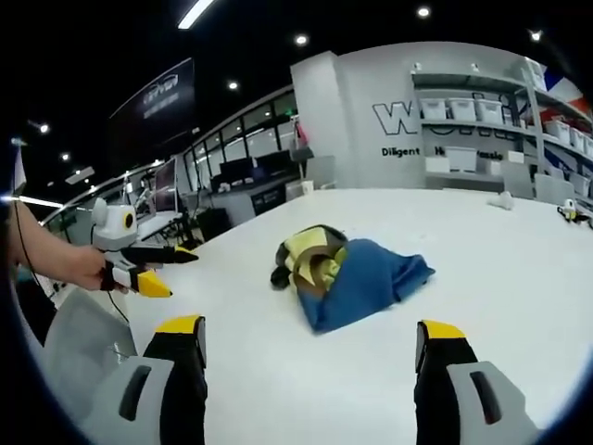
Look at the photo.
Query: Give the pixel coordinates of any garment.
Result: 347,269
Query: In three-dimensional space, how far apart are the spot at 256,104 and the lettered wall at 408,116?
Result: 3.13 metres.
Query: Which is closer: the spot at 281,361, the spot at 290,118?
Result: The spot at 281,361.
